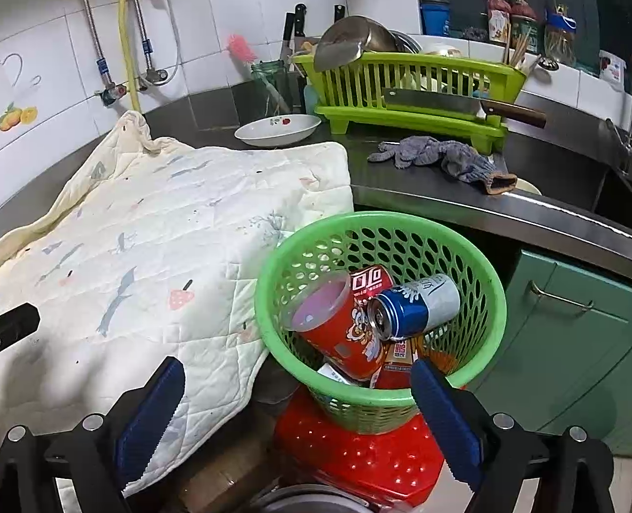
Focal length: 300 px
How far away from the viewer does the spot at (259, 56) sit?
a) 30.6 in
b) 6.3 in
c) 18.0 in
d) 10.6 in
a
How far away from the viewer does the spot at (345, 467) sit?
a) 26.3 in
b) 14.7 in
b
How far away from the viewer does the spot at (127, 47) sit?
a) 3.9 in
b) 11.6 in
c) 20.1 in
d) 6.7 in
c
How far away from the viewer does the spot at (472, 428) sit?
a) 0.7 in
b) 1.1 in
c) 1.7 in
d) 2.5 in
d
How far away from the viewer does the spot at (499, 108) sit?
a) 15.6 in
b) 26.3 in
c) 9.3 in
a
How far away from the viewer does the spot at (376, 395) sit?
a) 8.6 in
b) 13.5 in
a
